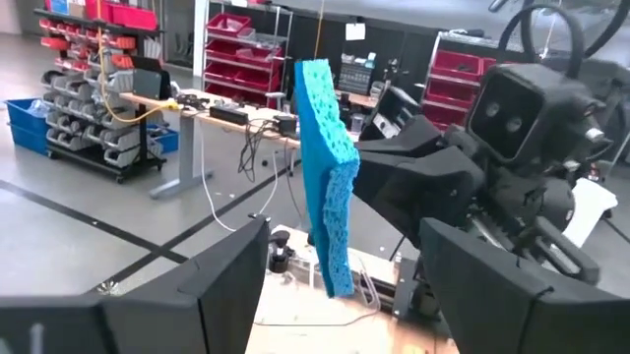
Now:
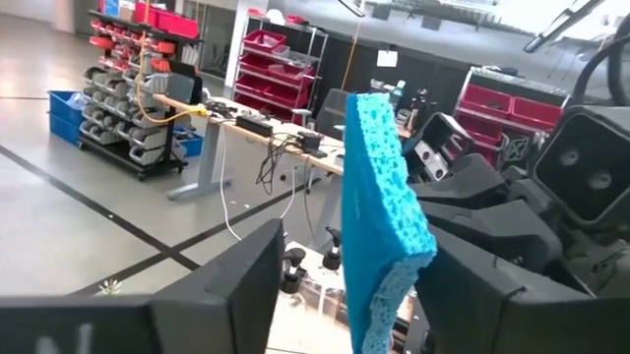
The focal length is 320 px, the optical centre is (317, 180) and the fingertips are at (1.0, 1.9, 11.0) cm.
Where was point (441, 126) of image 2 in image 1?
[392, 97]
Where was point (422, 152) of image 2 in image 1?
[379, 123]
